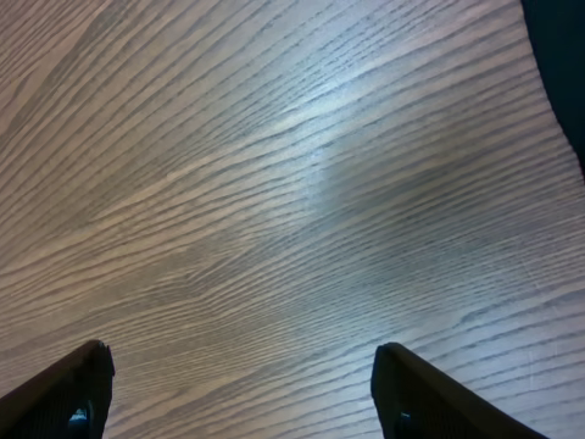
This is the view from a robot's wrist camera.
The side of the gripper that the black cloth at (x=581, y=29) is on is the right.
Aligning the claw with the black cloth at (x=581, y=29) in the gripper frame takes 16.5 cm to the right and 7.5 cm up.
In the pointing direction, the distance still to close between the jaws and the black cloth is 14.1 cm.
